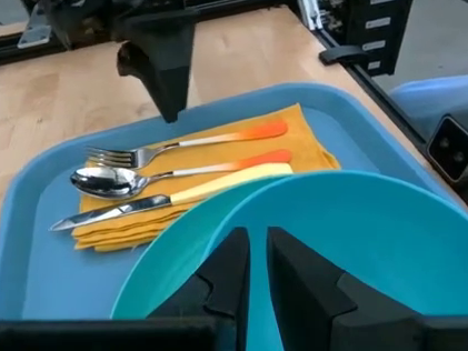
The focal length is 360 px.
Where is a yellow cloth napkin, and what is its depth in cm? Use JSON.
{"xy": [123, 232], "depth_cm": 29.4}
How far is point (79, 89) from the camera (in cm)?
48.9
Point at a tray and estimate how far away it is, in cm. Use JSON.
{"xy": [52, 282], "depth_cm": 28.1}
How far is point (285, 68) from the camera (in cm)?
46.2
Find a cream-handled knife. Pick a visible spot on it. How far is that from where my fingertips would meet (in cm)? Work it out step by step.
Where the fingertips would meet: pixel (252, 238), depth ≈ 11.0 cm
Cream-handled knife: pixel (156, 201), depth ≈ 31.2 cm
Forward = object depth − fingertip depth = 31.2 − 11.0 = 20.2 cm
Right of the fingertips ≈ -6.5 cm
Down from the fingertips ≈ 0.3 cm
Total distance = √(forward² + right² + down²) = √(20.2² + (-6.5)² + 0.3²) = 21.2 cm
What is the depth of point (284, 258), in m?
0.084
